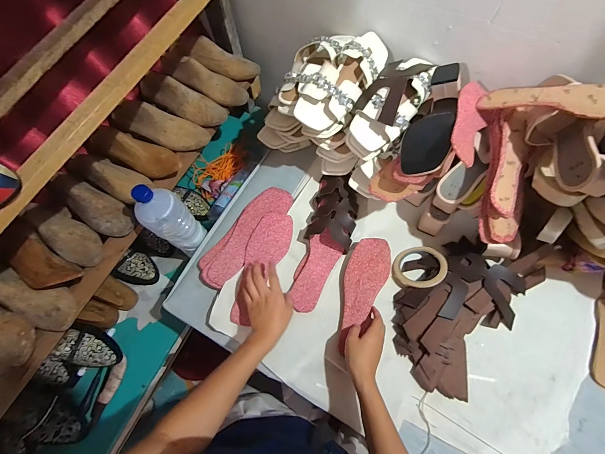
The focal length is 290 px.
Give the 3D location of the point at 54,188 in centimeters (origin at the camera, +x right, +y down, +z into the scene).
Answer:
(-55.2, -8.6, 64.5)

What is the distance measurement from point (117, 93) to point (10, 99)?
18.7 cm

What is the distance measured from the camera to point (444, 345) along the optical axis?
52.1cm

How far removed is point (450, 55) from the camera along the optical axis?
591 millimetres

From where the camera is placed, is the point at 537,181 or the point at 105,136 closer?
the point at 537,181

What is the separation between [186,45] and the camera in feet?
2.520

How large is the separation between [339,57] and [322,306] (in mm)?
510

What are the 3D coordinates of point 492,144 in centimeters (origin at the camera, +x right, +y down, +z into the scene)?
(35.5, -15.4, 54.2)

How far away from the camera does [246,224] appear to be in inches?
25.52

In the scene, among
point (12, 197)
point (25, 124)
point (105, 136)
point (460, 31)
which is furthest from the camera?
point (105, 136)

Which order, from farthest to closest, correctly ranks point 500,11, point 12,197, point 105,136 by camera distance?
point 105,136 → point 500,11 → point 12,197

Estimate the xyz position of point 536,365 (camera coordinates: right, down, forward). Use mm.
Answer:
(441, 261, 546)

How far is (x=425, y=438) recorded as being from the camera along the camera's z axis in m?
0.503

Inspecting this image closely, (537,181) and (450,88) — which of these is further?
(450,88)

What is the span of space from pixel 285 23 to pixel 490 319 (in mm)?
805

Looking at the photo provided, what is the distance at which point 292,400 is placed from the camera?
1159 mm

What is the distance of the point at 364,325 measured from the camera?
1.820ft

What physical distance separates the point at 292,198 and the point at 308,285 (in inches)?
8.03

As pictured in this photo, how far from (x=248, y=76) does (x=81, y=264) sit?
1.941 feet

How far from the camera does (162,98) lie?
2.363 ft

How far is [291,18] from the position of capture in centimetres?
68.9

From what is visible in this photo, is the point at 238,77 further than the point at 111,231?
Yes

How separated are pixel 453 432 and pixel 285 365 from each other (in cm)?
31.7
